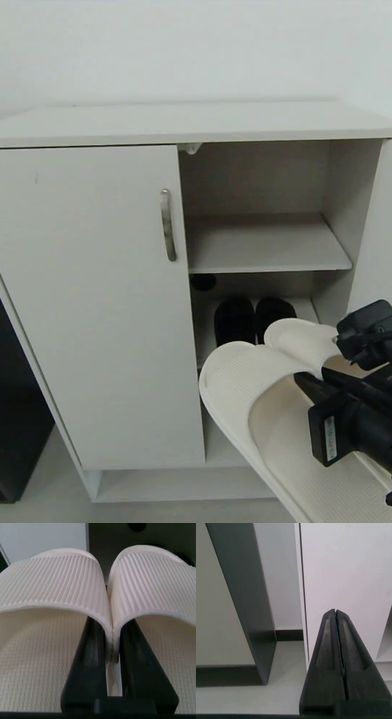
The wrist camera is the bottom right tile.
Guess how far point (201,568) is from the lens. Use millimeters. Answer: approximately 436 mm
What's the difference between how far point (206,645) is and how far point (363,628) is from the camera? Use millimeters. Answer: approximately 80 mm
what is distance of point (234,628) to the camera
Use millimeters. Answer: approximately 537 mm
Please identify which of point (283,591) and point (229,630) is nearest the camera. Answer: point (229,630)
If I drew a straight line from point (231,707) to point (234,628), how long would it be? Use millimeters. Answer: approximately 310 mm
